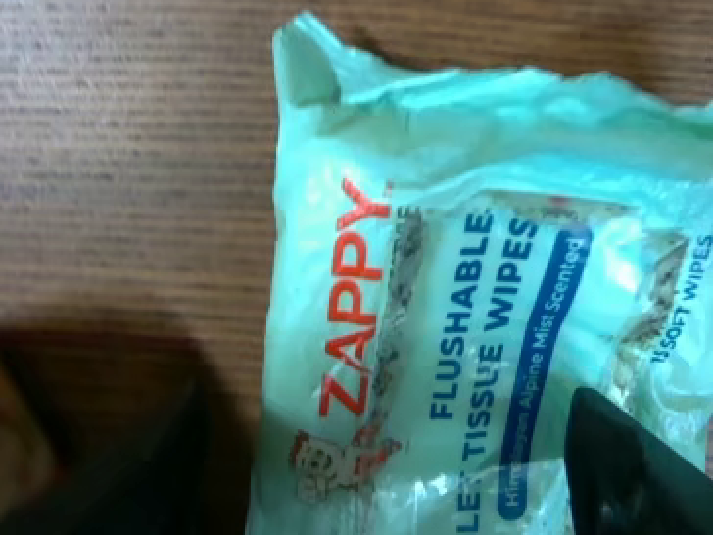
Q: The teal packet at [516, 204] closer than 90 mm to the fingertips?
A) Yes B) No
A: A
